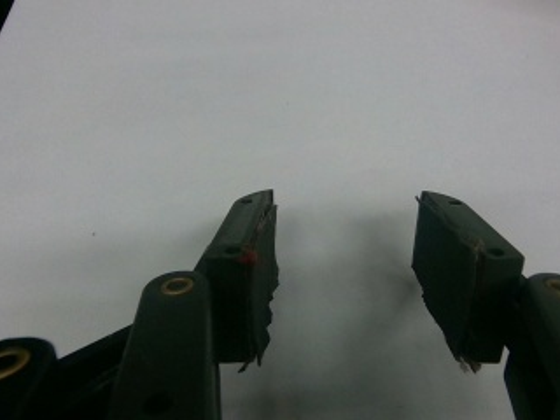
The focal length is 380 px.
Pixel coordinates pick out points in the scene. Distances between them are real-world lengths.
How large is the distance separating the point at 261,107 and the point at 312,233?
2.42 inches

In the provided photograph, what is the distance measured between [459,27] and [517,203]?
10.1 cm

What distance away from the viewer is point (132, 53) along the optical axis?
0.170 m

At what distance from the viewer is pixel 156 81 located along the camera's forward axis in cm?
16.1

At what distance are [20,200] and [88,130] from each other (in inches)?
1.35

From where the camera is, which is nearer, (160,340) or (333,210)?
(160,340)

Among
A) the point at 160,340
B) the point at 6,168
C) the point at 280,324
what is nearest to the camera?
the point at 160,340

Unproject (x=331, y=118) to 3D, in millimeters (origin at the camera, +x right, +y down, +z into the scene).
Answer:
(21, -37, 150)

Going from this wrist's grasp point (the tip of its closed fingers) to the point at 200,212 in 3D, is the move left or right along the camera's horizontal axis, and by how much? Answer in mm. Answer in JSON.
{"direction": "left", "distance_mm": 45}

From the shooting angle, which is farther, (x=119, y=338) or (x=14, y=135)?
(x=14, y=135)

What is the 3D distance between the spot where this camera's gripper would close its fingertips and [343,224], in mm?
15

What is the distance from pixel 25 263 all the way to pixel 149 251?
3.9 cm

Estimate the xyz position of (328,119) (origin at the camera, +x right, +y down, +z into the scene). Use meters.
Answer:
(0.019, -0.036, 0.149)

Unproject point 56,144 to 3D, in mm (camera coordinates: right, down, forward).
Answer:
(-84, -25, 151)

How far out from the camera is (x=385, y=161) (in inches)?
5.45

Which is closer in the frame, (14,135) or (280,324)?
(280,324)

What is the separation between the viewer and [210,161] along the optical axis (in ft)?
0.467

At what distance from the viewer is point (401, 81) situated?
0.158 m

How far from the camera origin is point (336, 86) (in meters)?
0.158

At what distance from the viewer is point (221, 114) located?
0.503 feet

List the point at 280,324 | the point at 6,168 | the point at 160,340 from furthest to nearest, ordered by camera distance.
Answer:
the point at 6,168
the point at 280,324
the point at 160,340

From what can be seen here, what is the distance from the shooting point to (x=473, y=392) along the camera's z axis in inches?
3.57

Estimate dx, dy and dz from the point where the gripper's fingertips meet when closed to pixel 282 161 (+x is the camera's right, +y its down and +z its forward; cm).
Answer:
(-1.8, -2.5, 2.9)

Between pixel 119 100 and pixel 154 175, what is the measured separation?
0.040 metres

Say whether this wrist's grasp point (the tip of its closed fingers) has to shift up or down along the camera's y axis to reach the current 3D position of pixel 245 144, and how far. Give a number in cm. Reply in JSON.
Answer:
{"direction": "up", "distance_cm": 3.2}

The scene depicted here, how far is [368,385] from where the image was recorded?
102mm

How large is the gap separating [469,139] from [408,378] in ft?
0.302
